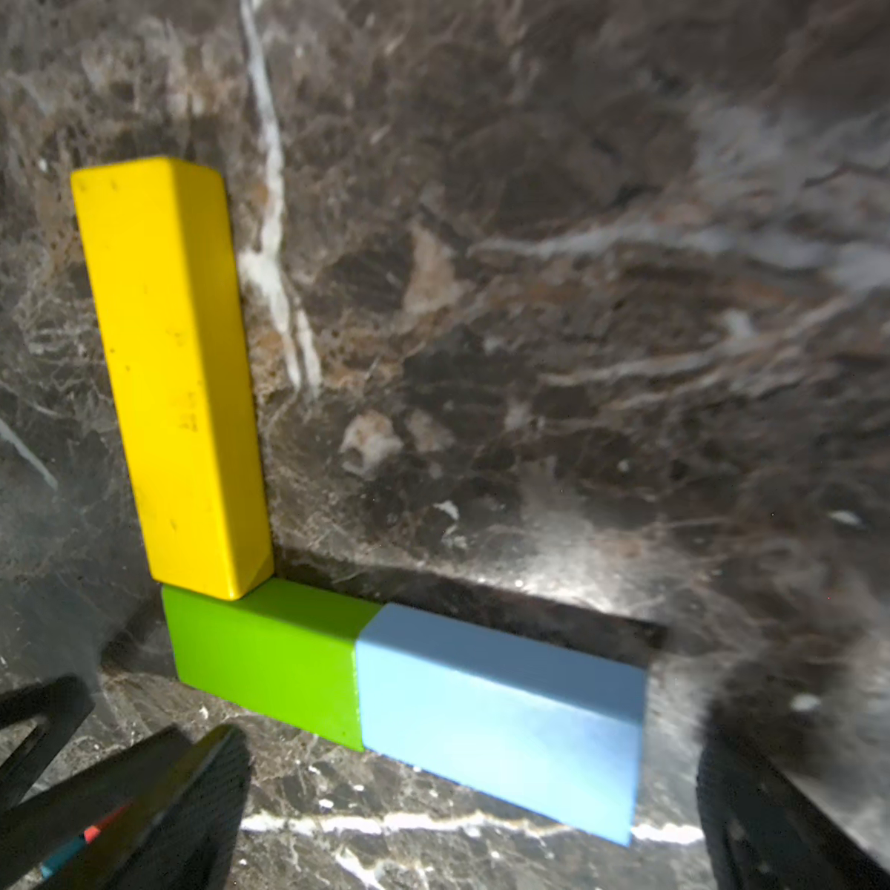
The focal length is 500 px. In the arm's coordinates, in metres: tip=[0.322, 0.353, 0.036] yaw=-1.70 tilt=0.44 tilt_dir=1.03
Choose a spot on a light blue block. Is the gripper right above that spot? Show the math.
Light blue block: pixel (512, 715)
Going straight down, the gripper lands at: (483, 716)
Error right in the picture ≈ 0.007 m
Error up in the picture ≈ 0.002 m
Picture right, in the arm's axes = (cos(yaw), sin(yaw)) = (cos(-1.70), sin(-1.70)) = (-0.129, -0.992)
Picture up, in the arm's axes = (-sin(yaw), cos(yaw)) = (0.992, -0.129)
Move = error right × picture right + error up × picture up = 0.007 × (-0.129, -0.992) + 0.002 × (0.992, -0.129) = (0.001, -0.007) m
New position = tip + move = (0.322, 0.353) + (0.001, -0.007) = (0.323, 0.346) m
Length of the move = √(0.001² + (-0.007)²) = 0.007 m
Lined up (within 0.02 m)? 0.007 < 0.02, so yes
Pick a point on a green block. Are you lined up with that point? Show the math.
Green block: pixel (265, 650)
Going straight down, the gripper lands at: (483, 716)
Error right in the picture ≈ -0.054 m
Error up in the picture ≈ 0.000 m
Picture right, in the arm's axes = (cos(yaw), sin(yaw)) = (cos(-1.70), sin(-1.70)) = (-0.129, -0.992)
Picture up, in the arm's axes = (-sin(yaw), cos(yaw)) = (0.992, -0.129)
Move = error right × picture right + error up × picture up = -0.054 × (-0.129, -0.992) + 0.000 × (0.992, -0.129) = (0.007, 0.054) m
New position = tip + move = (0.322, 0.353) + (0.007, 0.054) = (0.329, 0.407) m
Length of the move = √(0.007² + 0.054²) = 0.054 m
Lined up (within 0.02 m)? 0.054 ≥ 0.02, so no
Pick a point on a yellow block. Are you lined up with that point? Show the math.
Yellow block: pixel (152, 208)
Going straight down, the gripper lands at: (483, 716)
Error right in the picture ≈ -0.069 m
Error up in the picture ≈ 0.091 m
Picture right, in the arm's axes = (cos(yaw), sin(yaw)) = (cos(-1.70), sin(-1.70)) = (-0.129, -0.992)
Picture up, in the arm's axes = (-sin(yaw), cos(yaw)) = (0.992, -0.129)
Move = error right × picture right + error up × picture up = -0.069 × (-0.129, -0.992) + 0.091 × (0.992, -0.129) = (0.099, 0.057) m
New position = tip + move = (0.322, 0.353) + (0.099, 0.057) = (0.421, 0.410) m
Length of the move = √(0.099² + 0.057²) = 0.114 m
Lined up (within 0.02 m)? 0.114 ≥ 0.02, so no
